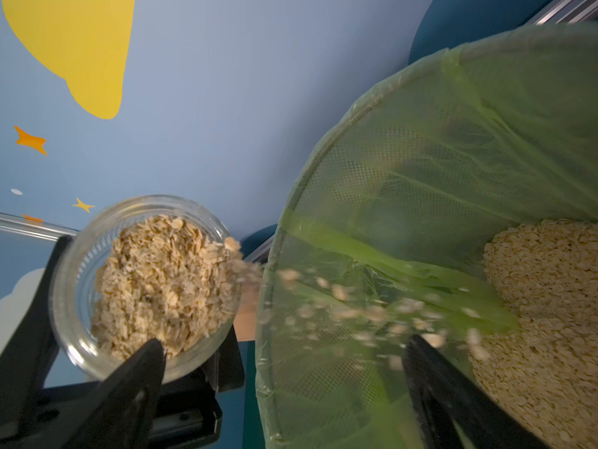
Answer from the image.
[INFO] lateral and vertical fingertip move to the bin seen at (310, 182): Right: 30 millimeters, up: 2 millimeters.
[INFO] remaining end effector advance to the bin seen at (310, 182): 163 millimeters.
